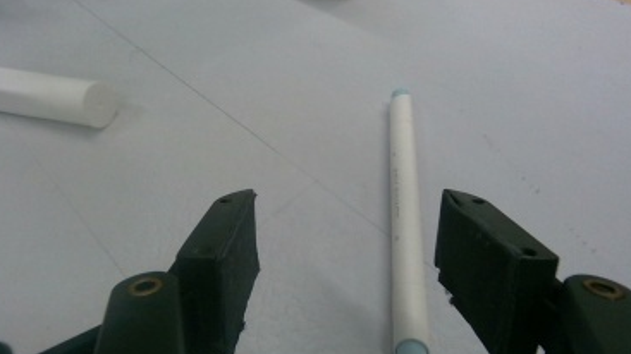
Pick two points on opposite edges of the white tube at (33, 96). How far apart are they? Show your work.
Actual size ~ 2.3 cm
Endpoints: (30, 116), (37, 73)
Size in pixels = sqrt((37 - 30)**2 + (116 - 73)**2) = 44 px
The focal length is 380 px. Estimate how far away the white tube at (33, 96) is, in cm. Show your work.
Depth = focal length * actual size / size in pixels = 380 * 2.3 / 44 = 19.9 cm
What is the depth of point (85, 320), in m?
0.143
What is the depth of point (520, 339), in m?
0.073
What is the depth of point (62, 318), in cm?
14.4
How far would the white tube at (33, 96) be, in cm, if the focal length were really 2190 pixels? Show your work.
Depth = focal length * actual size / size in pixels = 2190 * 2.3 / 44 = 114.5 cm
